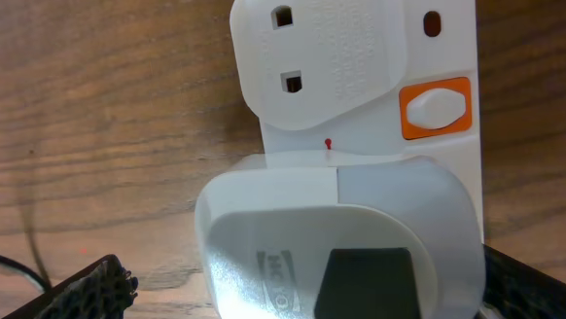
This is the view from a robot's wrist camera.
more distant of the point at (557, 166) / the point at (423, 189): The point at (557, 166).
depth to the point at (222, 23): 122 mm.
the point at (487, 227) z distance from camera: 122 mm.
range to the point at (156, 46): 129 mm.
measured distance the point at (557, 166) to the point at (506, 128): 22 mm.
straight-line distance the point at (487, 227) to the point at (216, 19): 131 mm.
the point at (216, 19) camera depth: 122 mm.
